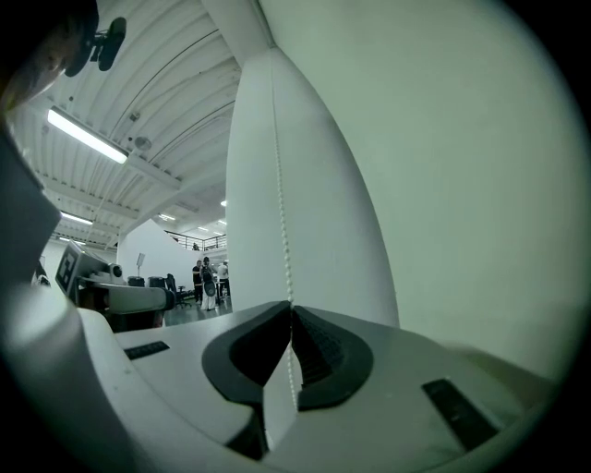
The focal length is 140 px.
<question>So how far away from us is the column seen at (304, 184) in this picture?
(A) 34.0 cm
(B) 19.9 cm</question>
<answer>(B) 19.9 cm</answer>
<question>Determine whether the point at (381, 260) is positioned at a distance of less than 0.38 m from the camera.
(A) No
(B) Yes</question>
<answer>(B) Yes</answer>
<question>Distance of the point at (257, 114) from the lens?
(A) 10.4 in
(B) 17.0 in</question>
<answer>(A) 10.4 in</answer>
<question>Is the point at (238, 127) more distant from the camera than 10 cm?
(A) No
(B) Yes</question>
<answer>(B) Yes</answer>
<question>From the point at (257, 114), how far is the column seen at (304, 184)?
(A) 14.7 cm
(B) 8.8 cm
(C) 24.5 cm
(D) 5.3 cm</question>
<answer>(C) 24.5 cm</answer>
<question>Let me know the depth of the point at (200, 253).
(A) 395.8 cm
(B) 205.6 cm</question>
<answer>(A) 395.8 cm</answer>
